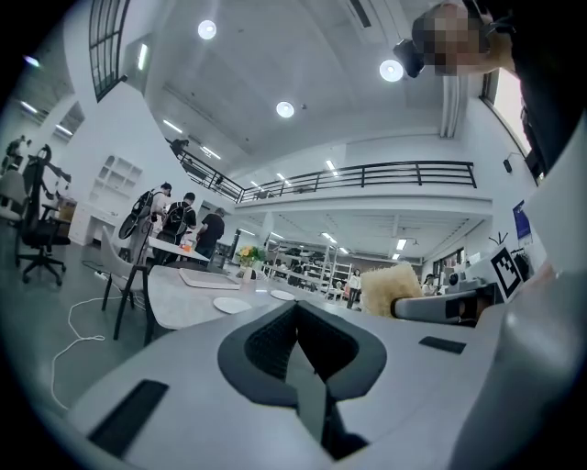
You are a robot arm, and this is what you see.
| the spot at pixel [247, 261] camera distance (centimeters) | 98 |
| depth separation the spot at pixel [326, 204] to the spot at pixel [232, 114] (centimeters) | 61 |
| the spot at pixel [381, 230] depth from viewpoint (centimeters) | 385 |
| the spot at pixel [382, 126] camera range (centimeters) | 302 |
| farther from lens, the spot at pixel [299, 312] or the spot at pixel [227, 145] | spot at pixel [227, 145] |
